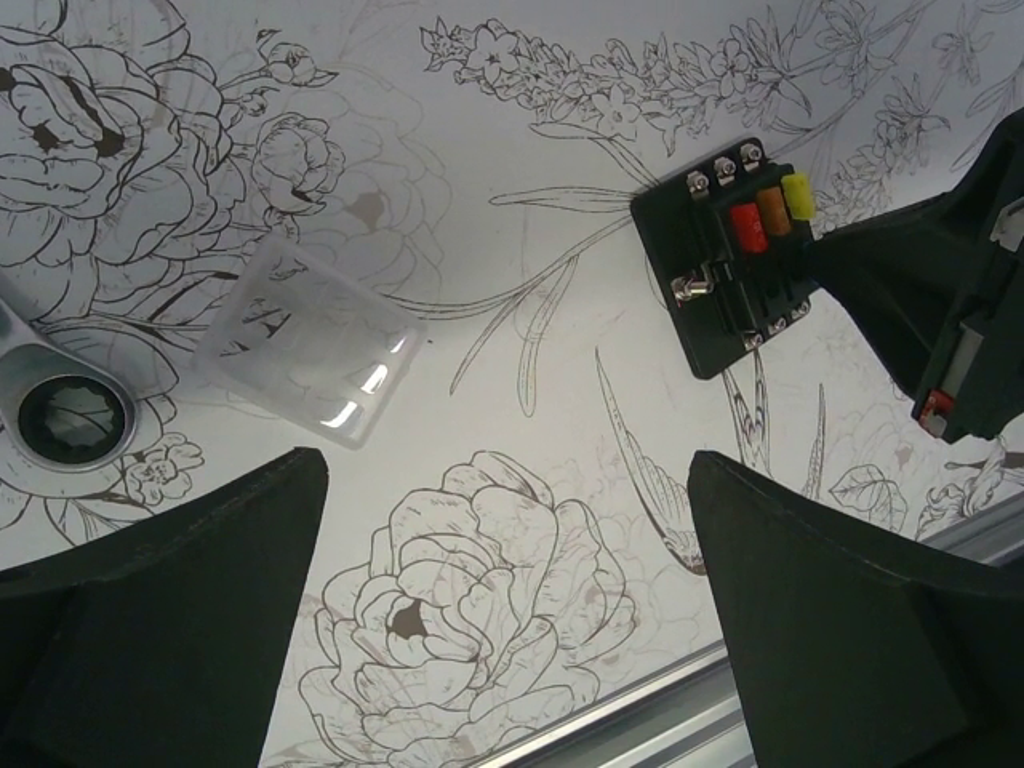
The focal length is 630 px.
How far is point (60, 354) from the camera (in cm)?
17.8
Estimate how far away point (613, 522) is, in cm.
27.2
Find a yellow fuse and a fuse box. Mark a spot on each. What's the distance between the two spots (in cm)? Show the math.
Yellow fuse: pixel (797, 192), depth: about 25.2 cm
Fuse box: pixel (724, 228), depth: about 25.1 cm
Gap across the image: about 3.4 cm
Depth gap = 25.2 - 25.1 = 0.1 cm
Distance = sqrt(gap across the image^2 + depth gap^2) = sqrt(3.4^2 + 0.1^2) = 3.4 cm
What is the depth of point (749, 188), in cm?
25.7
